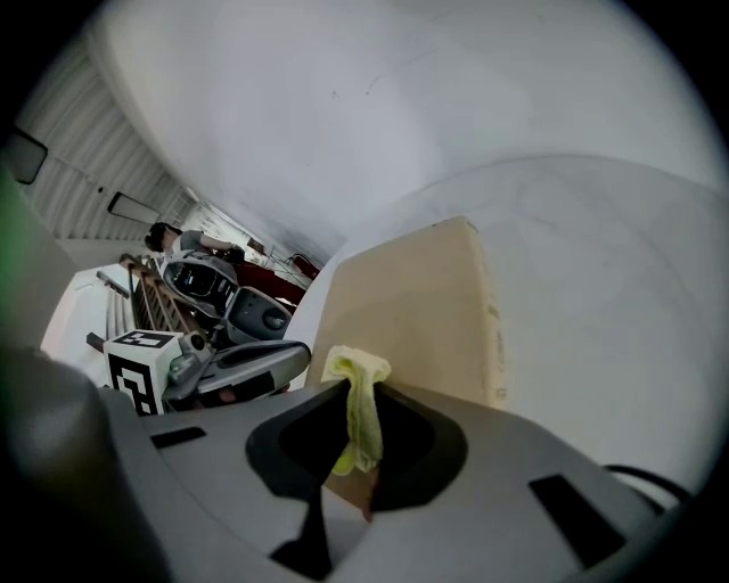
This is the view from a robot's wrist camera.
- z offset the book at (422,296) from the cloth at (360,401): 26 mm
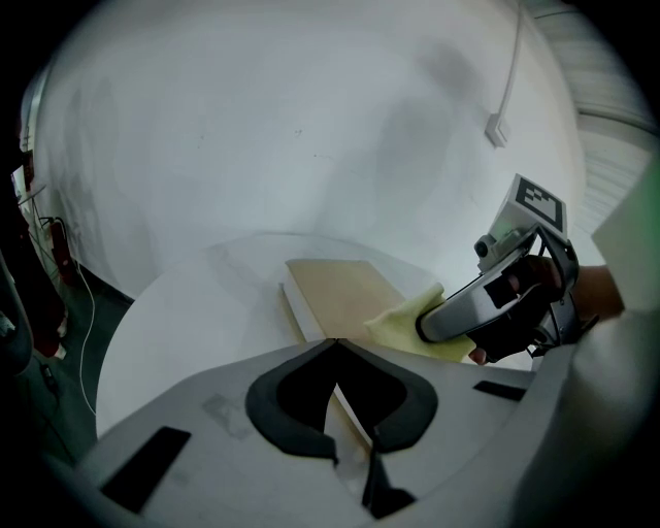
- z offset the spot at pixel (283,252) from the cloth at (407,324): 160 mm
